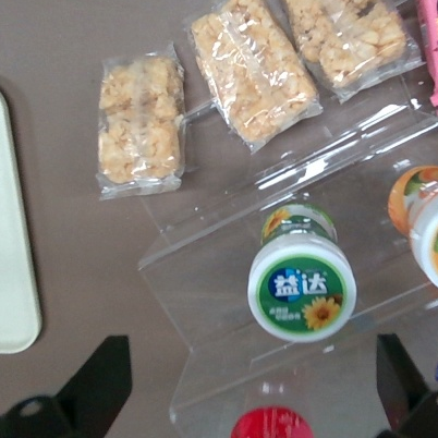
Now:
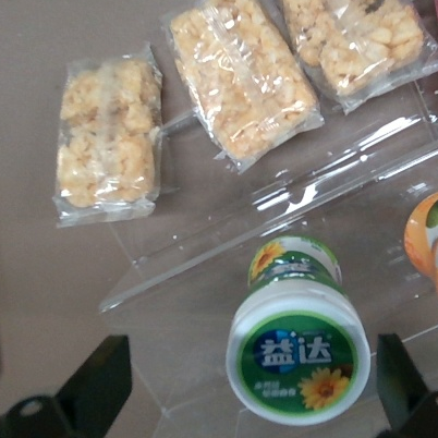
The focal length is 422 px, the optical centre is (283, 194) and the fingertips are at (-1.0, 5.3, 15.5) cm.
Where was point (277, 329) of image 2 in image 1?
[286, 268]
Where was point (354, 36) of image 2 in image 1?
[348, 38]
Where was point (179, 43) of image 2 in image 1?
[199, 42]
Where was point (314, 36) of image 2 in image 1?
[314, 37]
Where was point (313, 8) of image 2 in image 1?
[313, 13]
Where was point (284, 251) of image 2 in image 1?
[290, 215]
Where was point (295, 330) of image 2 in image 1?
[300, 268]
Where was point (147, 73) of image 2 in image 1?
[172, 69]
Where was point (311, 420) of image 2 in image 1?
[311, 337]
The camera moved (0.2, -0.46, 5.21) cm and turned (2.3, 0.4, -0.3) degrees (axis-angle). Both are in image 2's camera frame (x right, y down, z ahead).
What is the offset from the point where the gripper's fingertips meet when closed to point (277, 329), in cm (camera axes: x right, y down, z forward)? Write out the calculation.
Match in image 1: (286, 268)
Lens distortion: small
With the camera's turn undone = (286, 268) rotated by (-2.3, -0.4, 0.3) degrees = (283, 286)
Disparity in y = 286 - 329 = -43 px
Pixels from centre = 286 - 194 = 92 px
Depth = (focal length · move down - pixels from centre · move ahead) / disparity = (422 · (-0.46) - 92 · 5.21) / (-43) = (-194.12 - 479.32) / (-43) = -673.44 / (-43) = 15.7 cm
Right of the camera = (x - centre x) · depth / focal length = (277 - 283) · 15.7 / 422 = -0.2 cm
Down from the camera = (y - centre y) · depth / focal length = (329 - 194) · 15.7 / 422 = 5.0 cm
Offset = (right, down, depth) - fingertips = (-0.2, 5.0, 15.7) - (-1.0, 5.3, 15.5) = (0.8, -0.3, 0.2) cm
Would the fingertips close on that exact spot? yes
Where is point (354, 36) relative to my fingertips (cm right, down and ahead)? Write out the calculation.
Match in image 1: (348, 38)
Lens distortion: small
With the camera's turn undone = (348, 38) rotated by (-2.3, -0.4, 0.3) degrees = (345, 57)
Disparity in y = 57 - 36 = 21 px
Pixels from centre = 57 - 194 = -137 px
Depth = (focal length · move down - pixels from centre · move ahead) / disparity = (422 · (-0.46) - (-137) · 5.21) / 21 = (-194.12 - (-713.77)) / 21 = 519.65 / 21 = 24.7 cm
Right of the camera = (x - centre x) · depth / focal length = (354 - 283) · 24.7 / 422 = 4.2 cm
Down from the camera = (y - centre y) · depth / focal length = (36 - 194) · 24.7 / 422 = -9.2 cm
Offset = (right, down, depth) - fingertips = (4.2, -9.2, 24.7) - (-1.0, 5.3, 15.5) = (5.2, -14.5, 9.2) cm
Would the fingertips close on that exact spot? no
